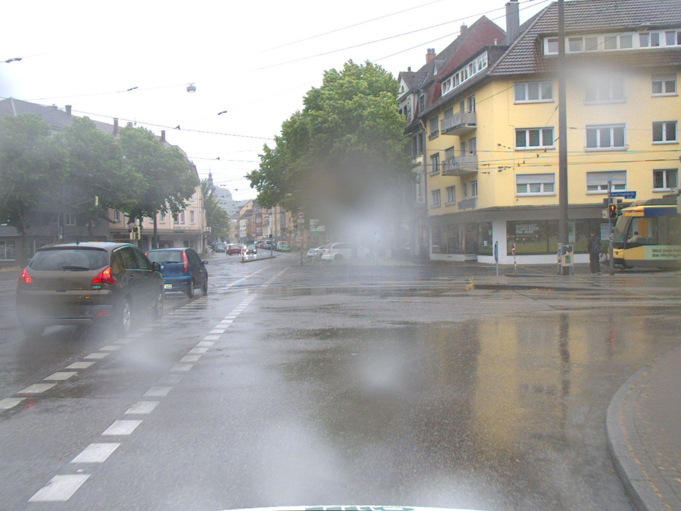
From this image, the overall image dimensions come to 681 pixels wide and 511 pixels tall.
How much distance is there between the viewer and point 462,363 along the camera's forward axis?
9229mm

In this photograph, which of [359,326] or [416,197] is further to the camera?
[416,197]

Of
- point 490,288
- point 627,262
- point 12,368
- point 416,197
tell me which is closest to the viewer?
point 12,368

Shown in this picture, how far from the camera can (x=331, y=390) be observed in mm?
7600

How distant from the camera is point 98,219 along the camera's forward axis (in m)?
71.3

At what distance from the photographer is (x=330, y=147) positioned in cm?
5137

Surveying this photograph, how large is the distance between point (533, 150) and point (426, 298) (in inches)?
1078

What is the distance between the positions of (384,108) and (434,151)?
8626 millimetres

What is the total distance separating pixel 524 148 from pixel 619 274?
14960 mm

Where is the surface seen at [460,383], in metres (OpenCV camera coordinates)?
(1.40, 1.42, 8.04)

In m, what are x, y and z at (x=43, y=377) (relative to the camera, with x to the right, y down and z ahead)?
(-4.61, 1.81, 10.56)

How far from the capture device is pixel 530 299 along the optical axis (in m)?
18.7

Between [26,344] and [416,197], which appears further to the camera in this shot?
[416,197]

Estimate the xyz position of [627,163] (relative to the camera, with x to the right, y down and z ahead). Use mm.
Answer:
(17596, -5369, 42608)

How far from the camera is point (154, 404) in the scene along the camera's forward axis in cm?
678

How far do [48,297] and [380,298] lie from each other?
10555 mm

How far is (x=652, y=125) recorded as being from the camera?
42485 millimetres

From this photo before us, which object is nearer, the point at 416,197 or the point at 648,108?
the point at 648,108

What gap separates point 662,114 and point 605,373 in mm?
38822

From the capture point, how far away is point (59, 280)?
1085cm

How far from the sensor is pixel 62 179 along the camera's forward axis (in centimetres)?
6410

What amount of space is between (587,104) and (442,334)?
115ft

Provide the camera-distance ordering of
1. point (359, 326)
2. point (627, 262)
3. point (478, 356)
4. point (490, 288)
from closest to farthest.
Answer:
1. point (478, 356)
2. point (359, 326)
3. point (490, 288)
4. point (627, 262)
